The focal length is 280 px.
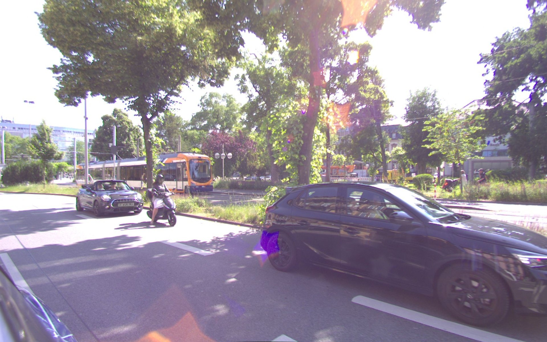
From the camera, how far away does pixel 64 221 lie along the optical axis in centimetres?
966

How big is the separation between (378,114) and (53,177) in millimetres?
45640

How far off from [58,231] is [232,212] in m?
4.96

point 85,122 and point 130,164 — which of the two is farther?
point 130,164

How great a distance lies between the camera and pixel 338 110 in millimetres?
8811

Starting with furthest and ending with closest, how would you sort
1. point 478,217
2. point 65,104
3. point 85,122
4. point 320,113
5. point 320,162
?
point 85,122 > point 65,104 > point 320,162 > point 320,113 > point 478,217

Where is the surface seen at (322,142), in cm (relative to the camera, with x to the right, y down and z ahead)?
(175, -88, 932)

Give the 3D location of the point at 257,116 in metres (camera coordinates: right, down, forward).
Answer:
(-1.19, -5.45, 29.60)

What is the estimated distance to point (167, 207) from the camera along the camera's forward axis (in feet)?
29.1

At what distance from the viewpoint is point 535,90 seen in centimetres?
2891

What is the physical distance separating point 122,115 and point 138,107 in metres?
54.2

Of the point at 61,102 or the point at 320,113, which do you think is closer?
the point at 320,113

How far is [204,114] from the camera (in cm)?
6212

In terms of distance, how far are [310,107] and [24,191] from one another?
101 ft

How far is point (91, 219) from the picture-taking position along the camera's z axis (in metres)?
10.3

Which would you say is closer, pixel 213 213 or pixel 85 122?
pixel 213 213

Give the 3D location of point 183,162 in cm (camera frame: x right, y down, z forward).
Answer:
(-654, -53, 2166)

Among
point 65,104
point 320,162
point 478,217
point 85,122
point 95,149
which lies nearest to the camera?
point 478,217

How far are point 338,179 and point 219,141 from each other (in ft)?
114

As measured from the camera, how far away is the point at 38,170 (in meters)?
32.4

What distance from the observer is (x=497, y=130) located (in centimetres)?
2459

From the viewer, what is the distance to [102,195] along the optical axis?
10.9 meters

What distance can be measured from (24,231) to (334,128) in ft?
30.2
